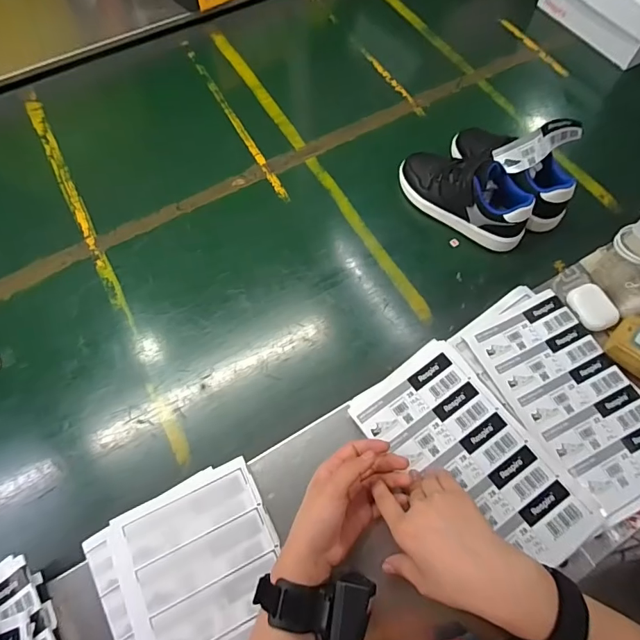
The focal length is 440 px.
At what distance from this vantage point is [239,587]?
423 mm

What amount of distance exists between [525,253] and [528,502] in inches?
13.41

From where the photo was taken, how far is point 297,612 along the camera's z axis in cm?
37.6

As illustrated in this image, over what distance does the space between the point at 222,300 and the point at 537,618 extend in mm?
462

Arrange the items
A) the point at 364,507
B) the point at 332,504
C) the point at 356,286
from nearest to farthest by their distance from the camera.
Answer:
the point at 332,504 < the point at 364,507 < the point at 356,286

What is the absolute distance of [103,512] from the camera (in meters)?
0.478

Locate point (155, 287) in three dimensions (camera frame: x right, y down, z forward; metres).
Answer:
(-0.226, -0.045, 0.598)

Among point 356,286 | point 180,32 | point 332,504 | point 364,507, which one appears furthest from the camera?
point 180,32

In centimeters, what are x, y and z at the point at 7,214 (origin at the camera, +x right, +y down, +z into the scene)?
(-99.9, -33.6, 139.7)

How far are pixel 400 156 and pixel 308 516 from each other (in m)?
0.546

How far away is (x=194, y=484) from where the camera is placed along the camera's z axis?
0.461m

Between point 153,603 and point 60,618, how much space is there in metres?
0.105

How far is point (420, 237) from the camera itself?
639 millimetres

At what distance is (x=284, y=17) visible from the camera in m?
0.978

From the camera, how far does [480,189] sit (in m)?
0.574

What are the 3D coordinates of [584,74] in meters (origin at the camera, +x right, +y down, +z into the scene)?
(0.511, -0.473, 0.843)

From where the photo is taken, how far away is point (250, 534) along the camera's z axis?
440 millimetres

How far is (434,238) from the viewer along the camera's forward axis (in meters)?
0.637

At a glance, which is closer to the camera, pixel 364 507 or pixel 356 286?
pixel 364 507

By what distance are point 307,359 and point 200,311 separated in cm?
15.8

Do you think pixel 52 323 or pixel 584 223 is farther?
pixel 584 223

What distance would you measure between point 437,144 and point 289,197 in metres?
0.258

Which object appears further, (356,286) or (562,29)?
(562,29)
